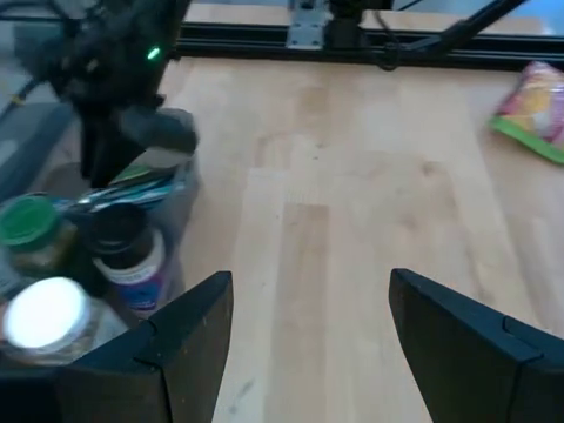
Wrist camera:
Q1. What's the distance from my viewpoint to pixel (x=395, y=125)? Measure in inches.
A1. In camera coordinates, pixel (x=395, y=125) has a depth of 19.7 inches.

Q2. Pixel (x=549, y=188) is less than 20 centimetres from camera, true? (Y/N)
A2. N

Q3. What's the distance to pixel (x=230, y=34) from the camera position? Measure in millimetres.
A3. The camera sees pixel (x=230, y=34) at a depth of 609 millimetres.

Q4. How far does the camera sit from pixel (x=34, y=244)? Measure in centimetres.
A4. Measured from the camera, pixel (x=34, y=244) is 25.9 centimetres away.

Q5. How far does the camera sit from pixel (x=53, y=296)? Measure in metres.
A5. From where the picture was taken, pixel (x=53, y=296) is about 0.228 metres away.

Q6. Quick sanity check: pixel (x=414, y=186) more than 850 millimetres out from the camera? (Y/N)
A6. N

